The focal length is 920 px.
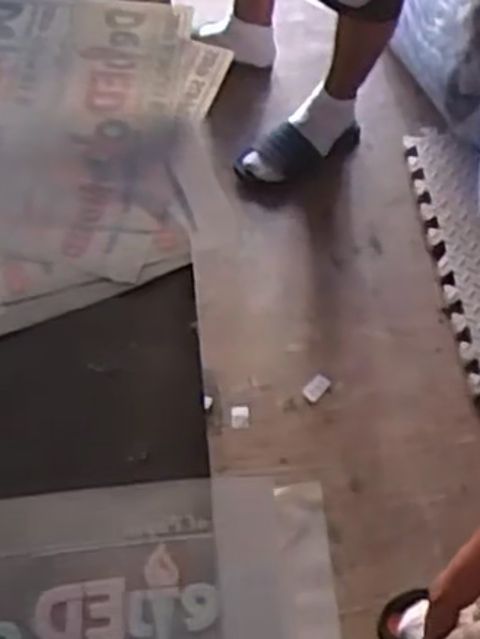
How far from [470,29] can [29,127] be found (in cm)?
106.5

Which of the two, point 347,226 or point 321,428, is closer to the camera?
point 321,428

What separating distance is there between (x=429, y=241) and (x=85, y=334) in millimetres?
1084

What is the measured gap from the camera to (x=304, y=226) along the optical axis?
1.613 m

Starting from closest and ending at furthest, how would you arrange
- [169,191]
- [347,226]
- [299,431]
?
[169,191], [299,431], [347,226]

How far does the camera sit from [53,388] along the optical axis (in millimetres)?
583

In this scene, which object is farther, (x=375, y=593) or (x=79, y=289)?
(x=375, y=593)

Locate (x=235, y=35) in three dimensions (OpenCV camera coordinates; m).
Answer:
(-0.009, -0.544, 1.739)

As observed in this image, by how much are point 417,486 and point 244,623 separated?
1.027 feet

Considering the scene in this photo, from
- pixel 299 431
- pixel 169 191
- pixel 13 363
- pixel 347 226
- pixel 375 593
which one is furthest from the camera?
pixel 347 226

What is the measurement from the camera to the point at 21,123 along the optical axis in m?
0.691

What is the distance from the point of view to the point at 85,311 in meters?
0.614

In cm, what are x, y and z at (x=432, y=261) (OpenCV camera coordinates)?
(33.1, -9.9, 156.5)

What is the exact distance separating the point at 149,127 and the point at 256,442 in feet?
2.546

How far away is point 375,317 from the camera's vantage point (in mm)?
1511

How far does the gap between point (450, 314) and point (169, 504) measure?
1033 mm

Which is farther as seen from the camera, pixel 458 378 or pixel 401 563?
pixel 458 378

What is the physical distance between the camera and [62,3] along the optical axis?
2.497 feet

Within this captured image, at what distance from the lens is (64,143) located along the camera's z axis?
0.686 metres

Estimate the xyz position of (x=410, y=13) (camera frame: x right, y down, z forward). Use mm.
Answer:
(331, -594, 1734)

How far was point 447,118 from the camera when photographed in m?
1.660

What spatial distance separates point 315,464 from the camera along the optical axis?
137.8 centimetres

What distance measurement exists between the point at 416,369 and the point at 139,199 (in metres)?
0.882
